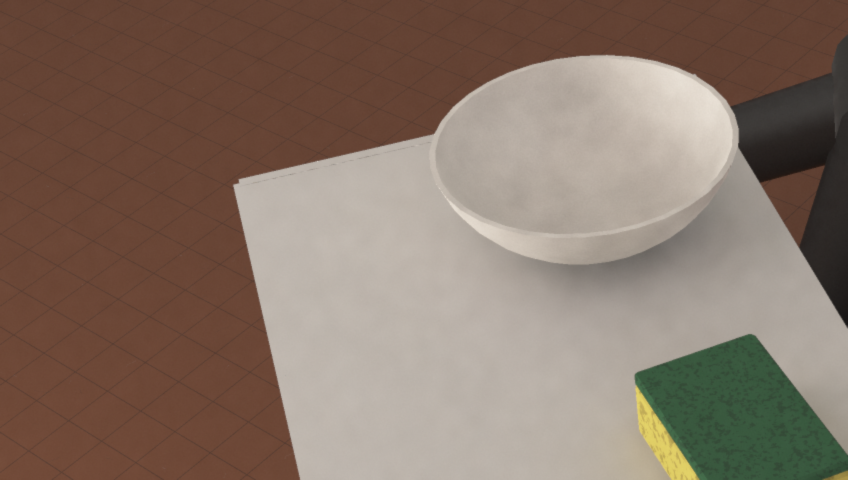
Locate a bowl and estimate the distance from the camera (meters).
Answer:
(585, 156), 1.039 meters

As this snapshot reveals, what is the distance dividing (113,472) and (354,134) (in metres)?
0.545

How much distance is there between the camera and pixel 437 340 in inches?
37.33

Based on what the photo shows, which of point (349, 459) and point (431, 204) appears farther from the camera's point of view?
point (431, 204)

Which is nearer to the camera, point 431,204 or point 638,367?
point 638,367

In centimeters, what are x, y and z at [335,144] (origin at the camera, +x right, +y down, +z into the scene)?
(-9.8, -10.6, 217.7)

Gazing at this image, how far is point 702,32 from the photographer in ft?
7.403

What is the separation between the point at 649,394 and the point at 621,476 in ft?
0.134

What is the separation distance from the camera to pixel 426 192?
1.043 meters

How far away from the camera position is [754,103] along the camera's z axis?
5.058ft

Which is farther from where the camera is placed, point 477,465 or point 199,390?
point 199,390

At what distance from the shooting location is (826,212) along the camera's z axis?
1477 mm

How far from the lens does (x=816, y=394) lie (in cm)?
88.5

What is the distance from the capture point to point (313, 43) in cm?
234.9

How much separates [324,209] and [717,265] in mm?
214

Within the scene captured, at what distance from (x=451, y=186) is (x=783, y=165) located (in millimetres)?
596

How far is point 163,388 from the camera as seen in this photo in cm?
189.4

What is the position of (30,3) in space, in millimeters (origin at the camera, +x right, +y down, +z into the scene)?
(-505, -304, 2515)
